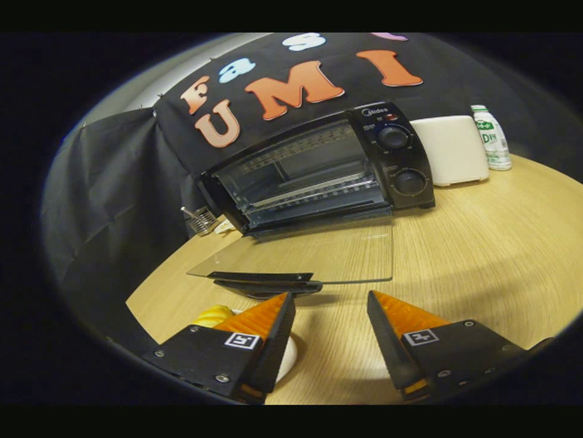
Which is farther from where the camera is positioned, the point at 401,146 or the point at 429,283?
the point at 401,146

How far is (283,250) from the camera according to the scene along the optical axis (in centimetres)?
32.2

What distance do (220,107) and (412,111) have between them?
2.804 ft

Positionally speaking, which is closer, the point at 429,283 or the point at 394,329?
the point at 394,329

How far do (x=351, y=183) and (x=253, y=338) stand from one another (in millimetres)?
285

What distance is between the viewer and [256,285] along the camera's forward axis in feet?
0.639

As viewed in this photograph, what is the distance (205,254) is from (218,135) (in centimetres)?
73.1

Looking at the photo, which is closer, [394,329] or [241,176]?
[394,329]

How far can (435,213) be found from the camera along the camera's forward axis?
211mm

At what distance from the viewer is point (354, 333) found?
0.127 meters

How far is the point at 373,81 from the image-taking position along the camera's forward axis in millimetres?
476

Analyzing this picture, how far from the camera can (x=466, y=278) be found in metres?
0.112

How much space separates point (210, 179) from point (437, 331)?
0.403 m

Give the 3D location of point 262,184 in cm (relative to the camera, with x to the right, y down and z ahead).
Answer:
(-7.4, -9.7, 46.8)

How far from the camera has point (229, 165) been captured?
0.337 metres

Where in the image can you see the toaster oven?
[324, 166]

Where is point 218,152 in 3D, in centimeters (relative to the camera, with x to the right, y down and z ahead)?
(-41.4, -40.7, 95.6)

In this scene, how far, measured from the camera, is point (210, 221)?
744 millimetres

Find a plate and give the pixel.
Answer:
(288,359)
